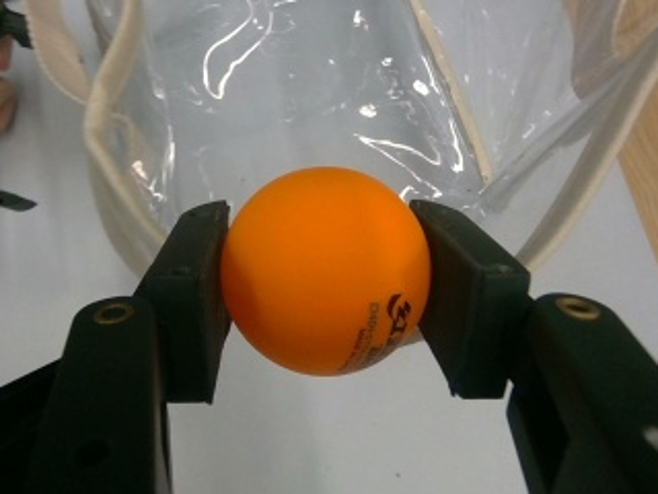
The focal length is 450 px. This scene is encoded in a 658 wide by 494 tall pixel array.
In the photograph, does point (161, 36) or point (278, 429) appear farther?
point (161, 36)

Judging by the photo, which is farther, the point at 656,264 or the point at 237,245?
the point at 656,264

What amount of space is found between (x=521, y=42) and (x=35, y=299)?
40.6 centimetres

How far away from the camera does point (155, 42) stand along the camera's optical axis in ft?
1.147

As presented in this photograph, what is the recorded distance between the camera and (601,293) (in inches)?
12.49

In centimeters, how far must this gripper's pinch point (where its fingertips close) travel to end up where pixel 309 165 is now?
22.9

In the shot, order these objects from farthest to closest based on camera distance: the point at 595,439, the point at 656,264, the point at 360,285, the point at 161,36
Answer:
the point at 161,36 > the point at 656,264 > the point at 360,285 > the point at 595,439

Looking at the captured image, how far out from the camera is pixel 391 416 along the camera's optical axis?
302mm

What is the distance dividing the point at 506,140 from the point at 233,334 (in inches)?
9.38

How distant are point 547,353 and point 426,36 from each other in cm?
32.9

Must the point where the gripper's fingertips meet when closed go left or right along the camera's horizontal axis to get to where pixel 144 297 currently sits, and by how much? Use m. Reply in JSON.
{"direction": "left", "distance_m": 0.030}

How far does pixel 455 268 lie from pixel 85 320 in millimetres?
66

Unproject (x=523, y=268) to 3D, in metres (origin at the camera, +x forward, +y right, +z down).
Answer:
(0.080, 0.033, 0.004)

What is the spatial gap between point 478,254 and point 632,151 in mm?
338

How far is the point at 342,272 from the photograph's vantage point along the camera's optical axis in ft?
0.273

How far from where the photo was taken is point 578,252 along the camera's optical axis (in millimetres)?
321

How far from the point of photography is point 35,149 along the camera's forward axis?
330mm

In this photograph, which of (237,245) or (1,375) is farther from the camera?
(1,375)

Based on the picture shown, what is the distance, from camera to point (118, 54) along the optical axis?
131 millimetres

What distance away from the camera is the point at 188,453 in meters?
0.294

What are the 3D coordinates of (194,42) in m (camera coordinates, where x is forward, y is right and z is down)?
(0.349, -0.108, -0.164)

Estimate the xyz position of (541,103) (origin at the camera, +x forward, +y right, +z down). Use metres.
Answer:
(0.336, 0.152, -0.103)

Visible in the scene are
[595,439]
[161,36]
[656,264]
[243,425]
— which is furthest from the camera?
[161,36]

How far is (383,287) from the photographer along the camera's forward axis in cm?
8.5

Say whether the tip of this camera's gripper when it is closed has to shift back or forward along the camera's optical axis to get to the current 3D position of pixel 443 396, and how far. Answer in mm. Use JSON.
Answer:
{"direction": "forward", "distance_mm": 192}

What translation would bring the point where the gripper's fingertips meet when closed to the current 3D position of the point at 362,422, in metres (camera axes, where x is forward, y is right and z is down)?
(0.188, 0.024, 0.111)

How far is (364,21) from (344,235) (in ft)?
1.044
